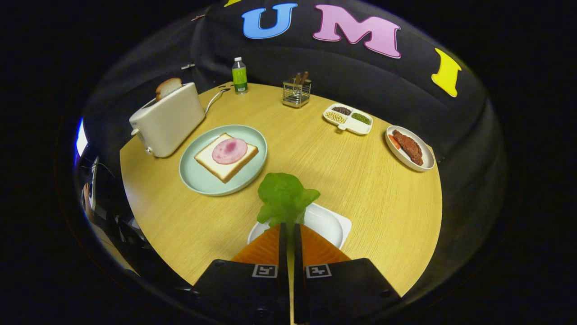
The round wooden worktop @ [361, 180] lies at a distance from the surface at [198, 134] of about 18.0 in.
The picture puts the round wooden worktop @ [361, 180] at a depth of 11.4 in.
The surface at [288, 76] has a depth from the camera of 22.0 in.
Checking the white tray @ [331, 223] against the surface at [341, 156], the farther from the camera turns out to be the surface at [341, 156].
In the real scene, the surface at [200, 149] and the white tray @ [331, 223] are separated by 13.5 in, point to point.
